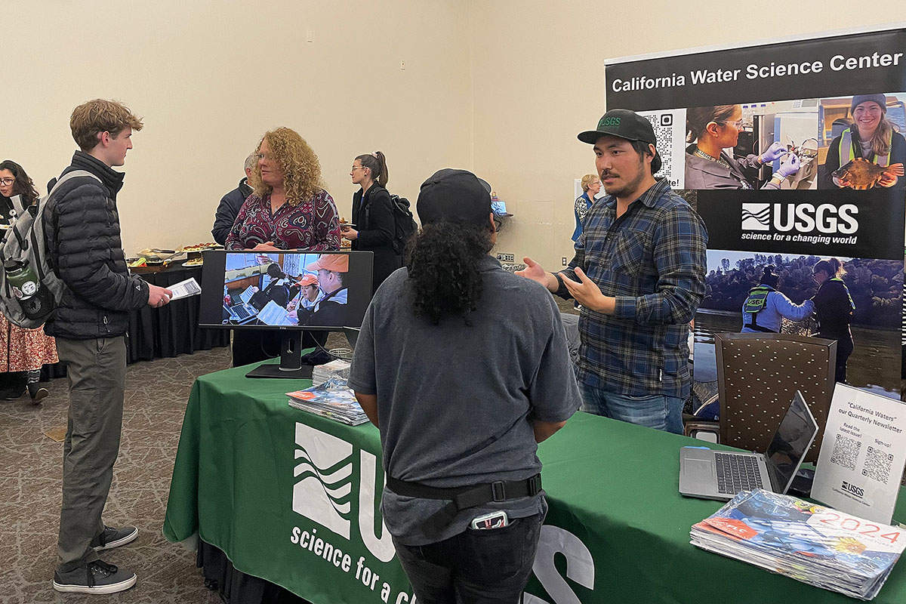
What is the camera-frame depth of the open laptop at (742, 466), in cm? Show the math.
Edge pixels: (680, 494), (818, 425)
Actual size across the view ≈ 31.8 cm
Size in pixels = √((818 − 680)² + (494 − 425)²) = 154 px
Focal length ≈ 760 px
Depth = focal length × actual size ÷ size in pixels = 760 × 31.8 ÷ 154 = 156.9 cm
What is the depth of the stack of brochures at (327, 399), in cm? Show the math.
Edge pixels: (286, 394), (369, 421)
Actual size across the view ≈ 24.2 cm
Size in pixels = √((369 − 286)² + (421 − 394)²) = 87 px
Depth = focal length × actual size ÷ size in pixels = 760 × 24.2 ÷ 87 = 211.4 cm
